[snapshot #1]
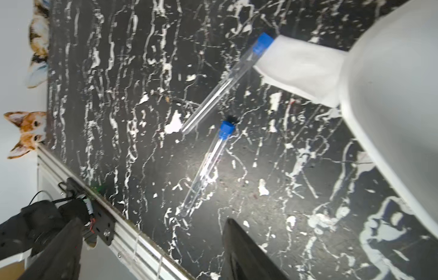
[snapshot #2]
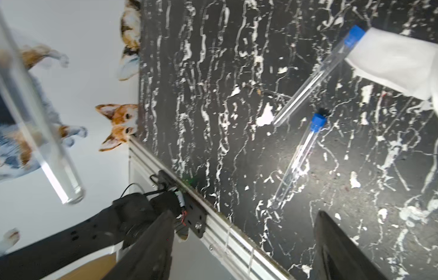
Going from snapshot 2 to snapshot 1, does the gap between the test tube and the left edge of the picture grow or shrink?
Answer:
Shrink.
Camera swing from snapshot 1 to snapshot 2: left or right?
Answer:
Left.
